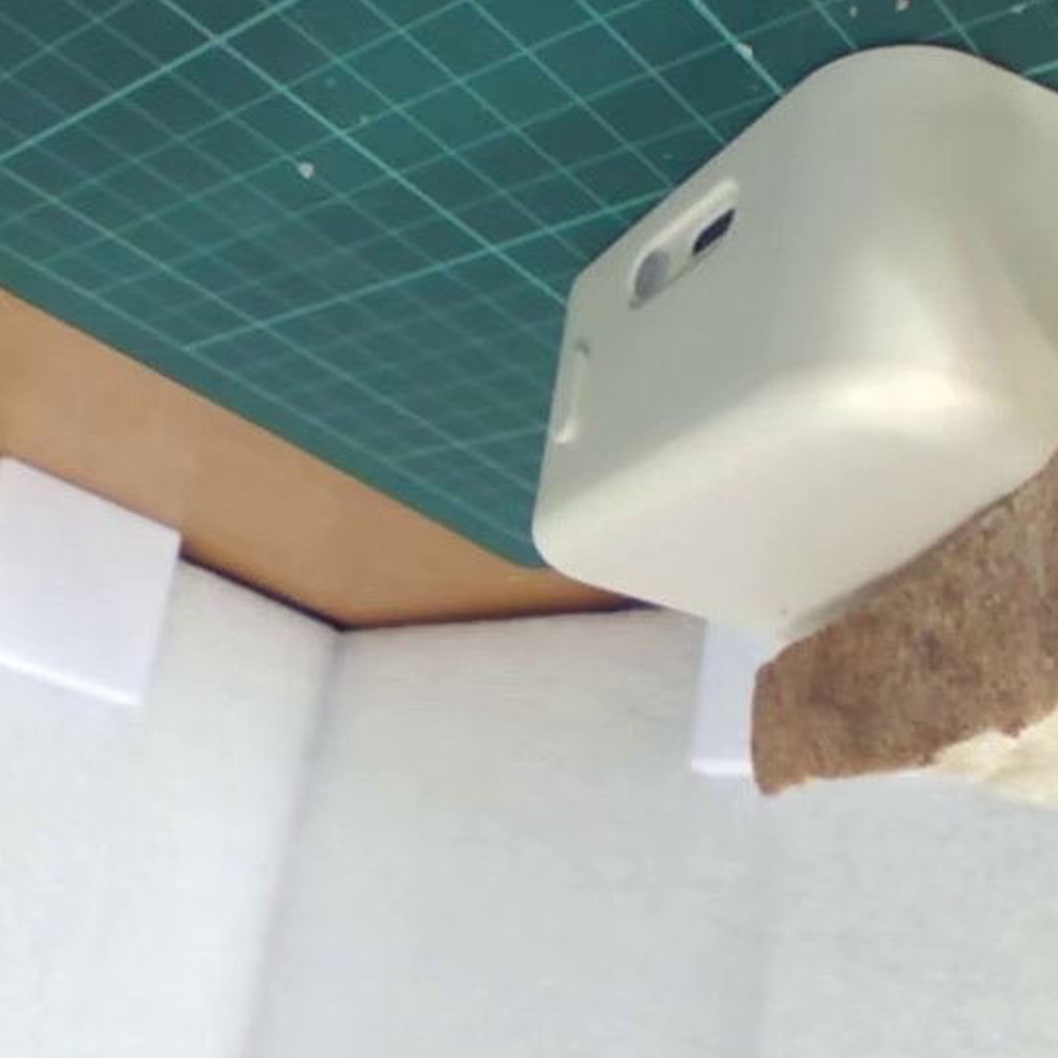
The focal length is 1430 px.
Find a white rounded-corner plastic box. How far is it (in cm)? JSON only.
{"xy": [880, 308], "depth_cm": 21.3}
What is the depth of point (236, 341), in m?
0.360
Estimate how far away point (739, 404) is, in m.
0.230
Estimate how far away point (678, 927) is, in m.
0.448
